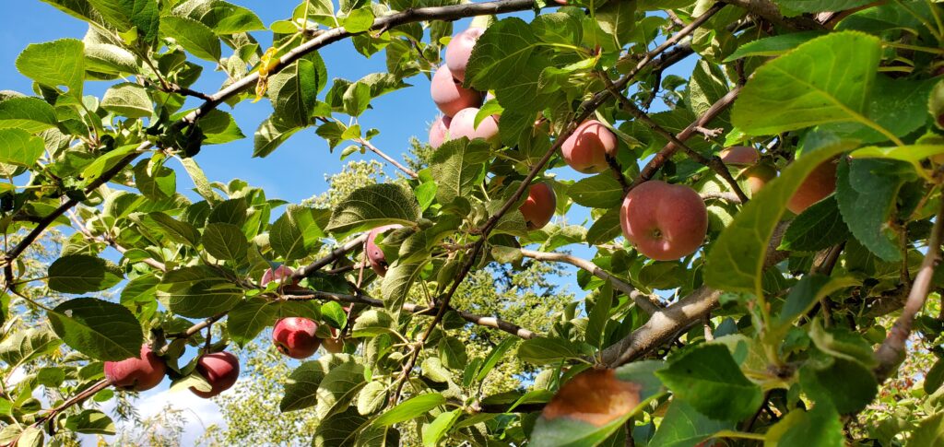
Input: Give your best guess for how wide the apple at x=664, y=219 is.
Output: 7.1 cm.
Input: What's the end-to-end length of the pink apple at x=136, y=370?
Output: 6.9 cm.
